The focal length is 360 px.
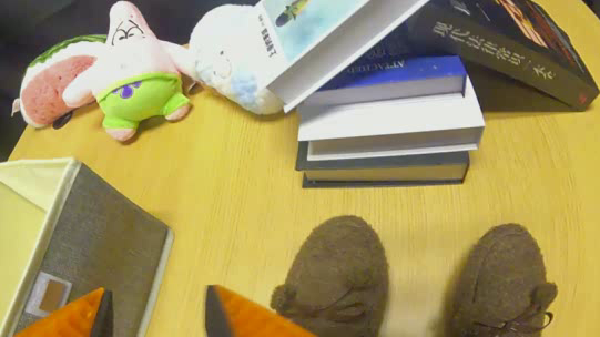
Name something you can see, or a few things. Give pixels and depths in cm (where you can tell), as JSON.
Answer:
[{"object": "dark book", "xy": [514, 39]}, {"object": "wooden table", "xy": [565, 179]}, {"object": "grey fabric storage box", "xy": [52, 254], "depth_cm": 21.9}]

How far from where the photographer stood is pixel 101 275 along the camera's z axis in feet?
0.884

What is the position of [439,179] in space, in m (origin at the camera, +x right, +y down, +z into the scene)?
(0.143, 0.013, 0.347)

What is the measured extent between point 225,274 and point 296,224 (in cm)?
9.1

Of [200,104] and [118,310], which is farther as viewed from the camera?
[200,104]

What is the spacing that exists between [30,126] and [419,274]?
840mm

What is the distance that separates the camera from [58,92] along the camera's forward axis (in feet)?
1.732

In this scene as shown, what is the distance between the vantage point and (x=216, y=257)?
36.3 cm

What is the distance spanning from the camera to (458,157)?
320mm

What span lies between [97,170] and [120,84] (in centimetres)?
16.7

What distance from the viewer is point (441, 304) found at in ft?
0.924

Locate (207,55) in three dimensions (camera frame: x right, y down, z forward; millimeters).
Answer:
(-107, -161, 423)

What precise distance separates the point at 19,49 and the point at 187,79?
1.849 ft

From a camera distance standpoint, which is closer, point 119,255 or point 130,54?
point 119,255

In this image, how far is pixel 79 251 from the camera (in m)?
0.248

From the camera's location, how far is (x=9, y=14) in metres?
0.573

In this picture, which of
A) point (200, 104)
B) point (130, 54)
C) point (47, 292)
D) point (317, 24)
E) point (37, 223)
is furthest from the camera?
point (200, 104)

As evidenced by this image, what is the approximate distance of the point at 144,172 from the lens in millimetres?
464
